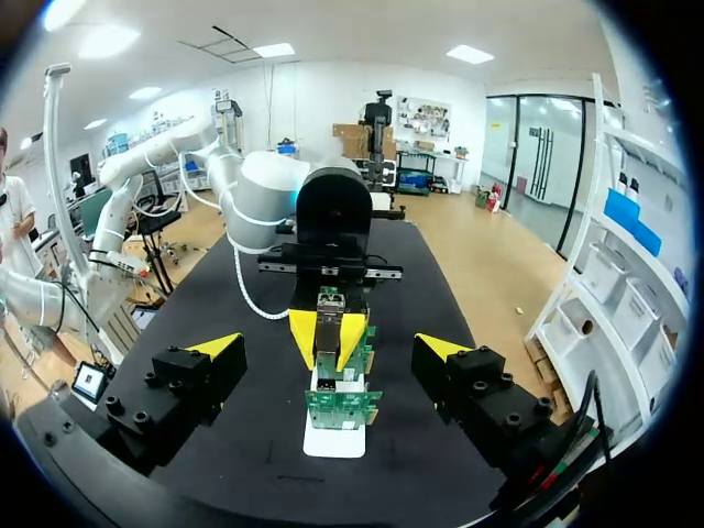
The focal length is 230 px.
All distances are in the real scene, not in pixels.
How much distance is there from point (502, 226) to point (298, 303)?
3.56 metres

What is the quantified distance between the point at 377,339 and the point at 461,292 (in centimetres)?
150.6

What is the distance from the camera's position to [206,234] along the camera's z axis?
2.46 m

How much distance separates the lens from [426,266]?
0.59 metres

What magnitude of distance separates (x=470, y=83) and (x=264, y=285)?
15.872 ft

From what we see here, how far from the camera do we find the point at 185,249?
2.17 meters

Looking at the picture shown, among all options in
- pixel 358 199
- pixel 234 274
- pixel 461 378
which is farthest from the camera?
pixel 234 274

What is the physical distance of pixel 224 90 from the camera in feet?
9.87

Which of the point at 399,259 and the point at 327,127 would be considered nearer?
the point at 399,259

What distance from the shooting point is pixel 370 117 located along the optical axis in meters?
2.08

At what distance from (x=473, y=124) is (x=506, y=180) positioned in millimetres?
1229

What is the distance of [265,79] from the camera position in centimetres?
294.2

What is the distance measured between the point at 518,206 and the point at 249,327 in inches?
175.86

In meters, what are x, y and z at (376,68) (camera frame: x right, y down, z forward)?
(0.655, -3.099, 2.873)

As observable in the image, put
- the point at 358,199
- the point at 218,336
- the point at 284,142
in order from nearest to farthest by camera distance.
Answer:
the point at 358,199
the point at 218,336
the point at 284,142

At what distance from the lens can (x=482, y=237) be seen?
7.909ft

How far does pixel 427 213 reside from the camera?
9.614 ft

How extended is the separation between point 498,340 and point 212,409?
162.8 centimetres

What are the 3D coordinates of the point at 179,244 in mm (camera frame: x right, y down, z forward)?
(-1809, -130, 2232)

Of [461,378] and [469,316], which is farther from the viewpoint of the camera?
[469,316]

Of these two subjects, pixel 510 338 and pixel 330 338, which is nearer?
pixel 330 338

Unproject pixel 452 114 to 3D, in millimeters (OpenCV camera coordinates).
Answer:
(2091, -2557, 3254)

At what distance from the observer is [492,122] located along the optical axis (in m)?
3.19
